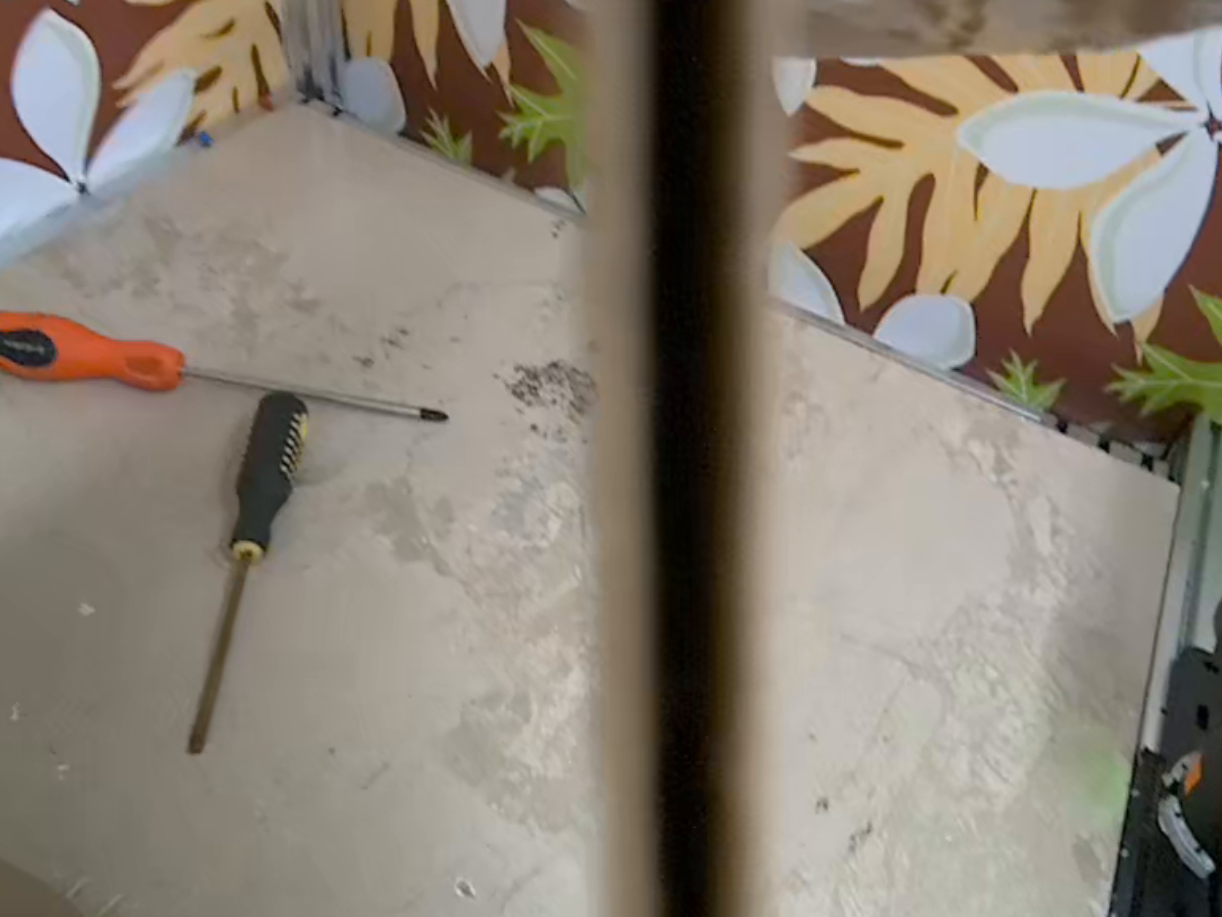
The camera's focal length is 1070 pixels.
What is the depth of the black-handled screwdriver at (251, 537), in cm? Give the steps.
True size ≈ 18.4 cm
Edge pixels: (195, 753), (288, 395)
Apparent size = √((288 - 195)² + (753 - 395)²) = 370 px
Distance from the camera = focal length · true size / apparent size = 1070 · 18.4 / 370 = 53.2 cm
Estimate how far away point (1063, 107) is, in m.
0.651
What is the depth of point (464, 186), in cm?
79.4
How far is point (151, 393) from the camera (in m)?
0.602
